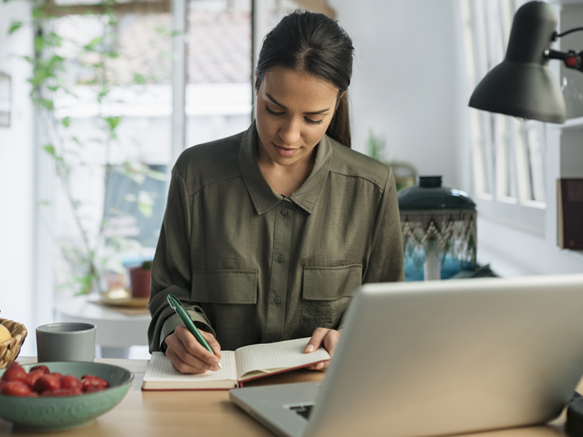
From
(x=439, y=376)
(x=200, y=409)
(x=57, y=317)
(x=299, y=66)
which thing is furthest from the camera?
(x=57, y=317)

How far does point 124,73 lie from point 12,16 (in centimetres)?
76

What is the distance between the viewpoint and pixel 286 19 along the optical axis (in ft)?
4.56

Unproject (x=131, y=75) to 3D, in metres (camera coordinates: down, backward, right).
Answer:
(-0.95, -4.53, -1.06)

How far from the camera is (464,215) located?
225 centimetres

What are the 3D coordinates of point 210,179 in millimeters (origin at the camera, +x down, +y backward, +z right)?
(-84, -1470, -174)

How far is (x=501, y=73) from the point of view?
93 cm

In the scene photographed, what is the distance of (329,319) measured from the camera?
4.84ft

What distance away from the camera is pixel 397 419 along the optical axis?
0.81 metres

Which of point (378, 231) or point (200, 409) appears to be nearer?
point (200, 409)

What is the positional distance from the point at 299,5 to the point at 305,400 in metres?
3.77

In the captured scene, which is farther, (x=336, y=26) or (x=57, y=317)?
(x=57, y=317)

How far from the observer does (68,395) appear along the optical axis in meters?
0.82

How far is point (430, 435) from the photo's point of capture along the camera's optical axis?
2.78 ft

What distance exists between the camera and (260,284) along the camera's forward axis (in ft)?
4.75

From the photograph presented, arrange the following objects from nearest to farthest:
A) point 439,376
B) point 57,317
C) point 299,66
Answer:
point 439,376
point 299,66
point 57,317

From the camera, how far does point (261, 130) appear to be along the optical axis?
1.34 metres

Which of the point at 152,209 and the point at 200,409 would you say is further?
the point at 152,209

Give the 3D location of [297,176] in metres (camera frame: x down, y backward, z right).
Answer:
(-0.09, -1.50, 0.01)

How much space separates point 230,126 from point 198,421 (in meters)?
3.93

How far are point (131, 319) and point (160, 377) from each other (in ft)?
5.41

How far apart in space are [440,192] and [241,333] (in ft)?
3.35

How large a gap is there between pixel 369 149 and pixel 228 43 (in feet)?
3.95
